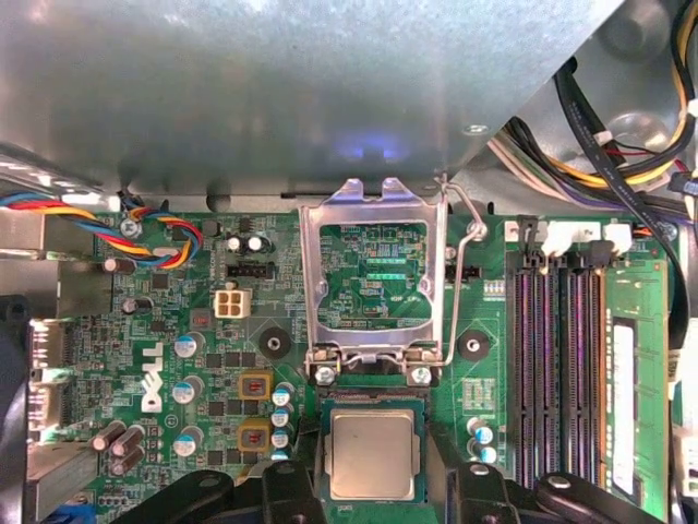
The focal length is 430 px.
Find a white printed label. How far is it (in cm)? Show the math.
Position in the image: (624, 335)
Opposite edges: (623, 325), (623, 489)
Size in the image = 489 - 325 = 164 px
Physical size ≈ 5.3 cm
Depth = focal length * physical size / size in the image = 430 * 5.3 / 164 = 13.9 cm
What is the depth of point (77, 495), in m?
0.16
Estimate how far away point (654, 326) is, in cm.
12.9
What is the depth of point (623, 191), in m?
0.15
